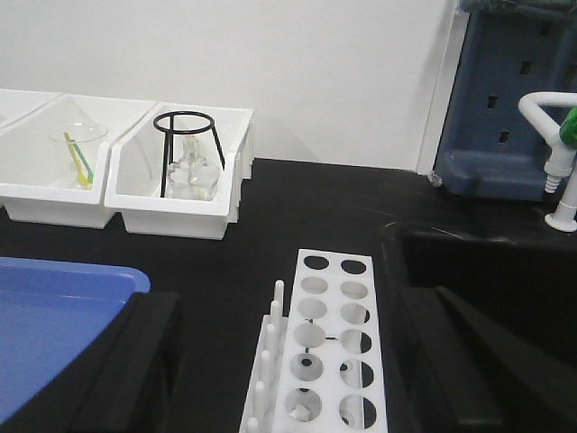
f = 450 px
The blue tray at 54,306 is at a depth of 18.7 inches.
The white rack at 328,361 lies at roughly 12.3 inches from the camera.
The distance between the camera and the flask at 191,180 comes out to 25.0 inches.
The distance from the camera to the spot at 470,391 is 3.1 inches.
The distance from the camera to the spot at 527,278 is 22.8 inches.
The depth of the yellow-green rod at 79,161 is 25.0 inches.
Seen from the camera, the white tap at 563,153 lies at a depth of 17.8 inches.
